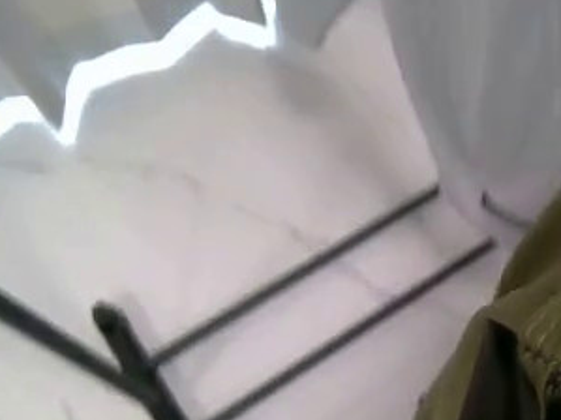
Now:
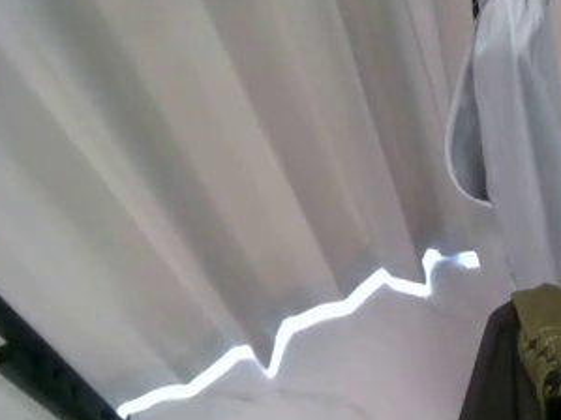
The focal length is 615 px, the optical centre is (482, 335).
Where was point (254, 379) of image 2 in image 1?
[43, 146]
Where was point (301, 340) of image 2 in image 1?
[104, 98]
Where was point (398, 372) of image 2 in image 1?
[239, 136]
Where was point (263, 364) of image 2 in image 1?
[54, 127]
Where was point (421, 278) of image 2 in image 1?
[260, 18]
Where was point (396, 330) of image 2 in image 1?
[233, 87]
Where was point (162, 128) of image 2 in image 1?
out of view
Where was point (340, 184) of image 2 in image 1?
out of view
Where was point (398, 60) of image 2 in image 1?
out of view
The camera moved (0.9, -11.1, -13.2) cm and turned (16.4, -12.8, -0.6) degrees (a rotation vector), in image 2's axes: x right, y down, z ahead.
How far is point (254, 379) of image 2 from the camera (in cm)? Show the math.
Match in image 1: (43, 146)
Lens distortion: too large to triangulate
Depth ~ 141.1 cm
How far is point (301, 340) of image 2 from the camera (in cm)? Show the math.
Match in image 1: (104, 98)
Lens distortion: too large to triangulate
Depth ~ 147.1 cm
